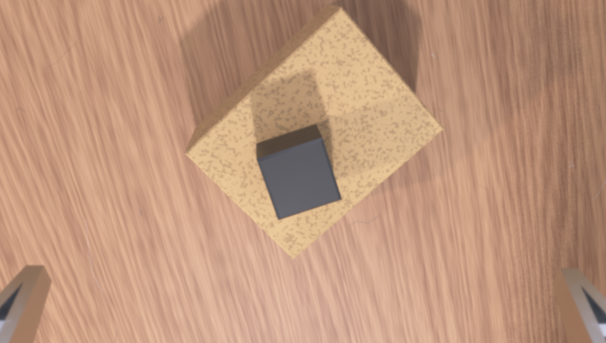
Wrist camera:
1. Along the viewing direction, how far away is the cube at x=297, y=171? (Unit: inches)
8.7
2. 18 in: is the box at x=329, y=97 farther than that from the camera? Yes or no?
no
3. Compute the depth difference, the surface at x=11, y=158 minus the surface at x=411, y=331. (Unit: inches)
-1.7
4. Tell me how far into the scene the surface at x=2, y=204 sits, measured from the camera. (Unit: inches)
11.4
